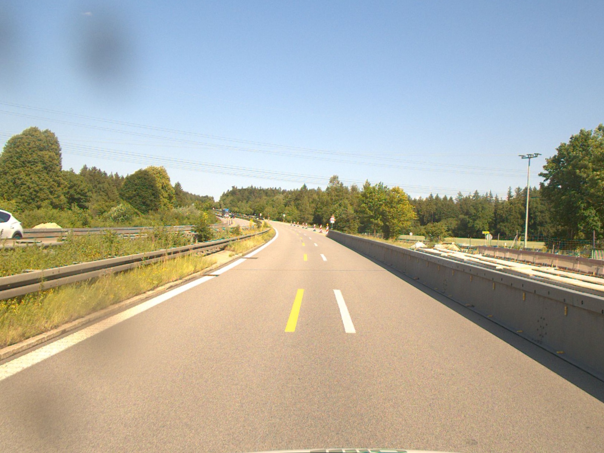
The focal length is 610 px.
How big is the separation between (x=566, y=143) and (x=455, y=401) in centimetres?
7015

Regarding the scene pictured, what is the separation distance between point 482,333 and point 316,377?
3.51 metres

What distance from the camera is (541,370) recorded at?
6.37 meters

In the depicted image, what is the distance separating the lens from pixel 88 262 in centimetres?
1153

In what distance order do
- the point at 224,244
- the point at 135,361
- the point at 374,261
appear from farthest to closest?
the point at 224,244 > the point at 374,261 > the point at 135,361

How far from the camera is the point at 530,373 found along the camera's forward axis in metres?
6.29

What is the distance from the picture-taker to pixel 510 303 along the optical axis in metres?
9.47

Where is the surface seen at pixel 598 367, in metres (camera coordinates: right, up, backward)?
(3.18, -1.44, -6.41)

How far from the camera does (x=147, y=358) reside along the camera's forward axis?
710cm

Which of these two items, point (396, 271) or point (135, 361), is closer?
point (135, 361)

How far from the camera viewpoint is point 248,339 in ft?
27.1

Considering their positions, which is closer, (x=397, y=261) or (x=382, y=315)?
(x=382, y=315)

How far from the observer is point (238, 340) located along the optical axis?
323 inches

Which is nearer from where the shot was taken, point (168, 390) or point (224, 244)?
point (168, 390)

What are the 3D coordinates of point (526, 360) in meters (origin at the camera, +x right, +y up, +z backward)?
(2.59, -1.47, -6.94)

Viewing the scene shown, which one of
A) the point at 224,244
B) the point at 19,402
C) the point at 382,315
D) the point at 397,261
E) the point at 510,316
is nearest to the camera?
the point at 19,402

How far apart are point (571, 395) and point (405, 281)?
1136 cm

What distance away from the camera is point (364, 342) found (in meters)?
8.05

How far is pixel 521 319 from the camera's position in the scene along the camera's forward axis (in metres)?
8.96

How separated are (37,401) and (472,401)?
379 cm

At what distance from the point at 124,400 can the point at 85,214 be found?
2018 inches

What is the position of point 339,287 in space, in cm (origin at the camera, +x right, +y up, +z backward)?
(92, -145, -1508)

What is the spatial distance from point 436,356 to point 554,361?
51.8 inches
